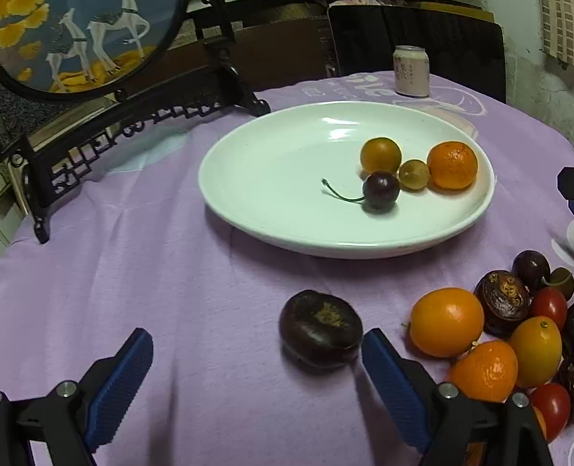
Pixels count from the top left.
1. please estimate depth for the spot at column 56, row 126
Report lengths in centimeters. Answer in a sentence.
Measured from the camera, the spot at column 56, row 126 is 87.9 centimeters away.
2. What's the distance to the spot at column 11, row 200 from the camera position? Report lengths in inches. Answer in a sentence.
From where the picture was taken, the spot at column 11, row 200 is about 35.3 inches away.
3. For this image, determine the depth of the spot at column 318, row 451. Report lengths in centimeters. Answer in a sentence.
The spot at column 318, row 451 sits 10.2 centimeters from the camera.
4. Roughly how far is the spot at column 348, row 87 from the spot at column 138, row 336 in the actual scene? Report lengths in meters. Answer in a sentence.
The spot at column 138, row 336 lies at a distance from the spot at column 348, row 87 of about 0.541 meters.
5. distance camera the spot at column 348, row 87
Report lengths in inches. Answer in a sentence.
From the viewpoint of this photo, the spot at column 348, row 87 is 19.4 inches away.
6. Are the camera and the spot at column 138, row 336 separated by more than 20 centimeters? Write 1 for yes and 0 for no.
0
